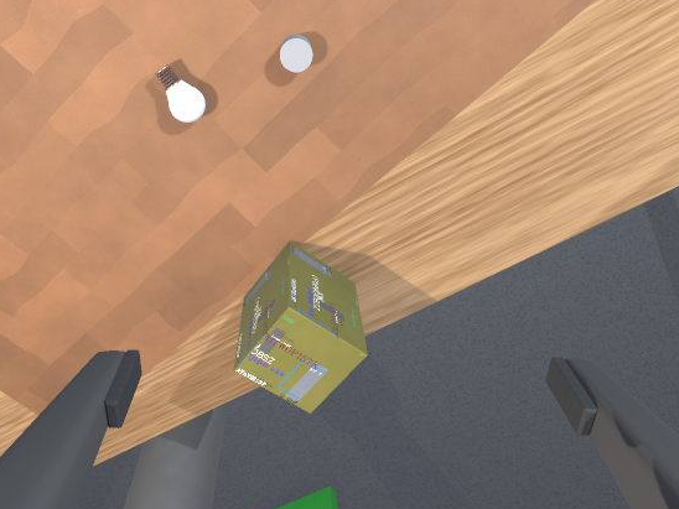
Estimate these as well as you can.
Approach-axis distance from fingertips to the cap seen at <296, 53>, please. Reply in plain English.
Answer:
Counting only the direction the gripper points, the cap seen at <296, 53> is ahead of the jaw tips by 27.8 cm.
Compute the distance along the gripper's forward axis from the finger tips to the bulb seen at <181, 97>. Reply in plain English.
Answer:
The approach-axis offset between the TCP and the bulb seen at <181, 97> is 27.4 cm.
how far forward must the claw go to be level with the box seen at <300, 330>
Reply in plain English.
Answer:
Moving straight along its axis, the tool tip reaches the level of the box seen at <300, 330> after 20.9 cm.
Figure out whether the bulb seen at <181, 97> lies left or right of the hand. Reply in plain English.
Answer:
In this image, the bulb seen at <181, 97> sits on the gripper's left.
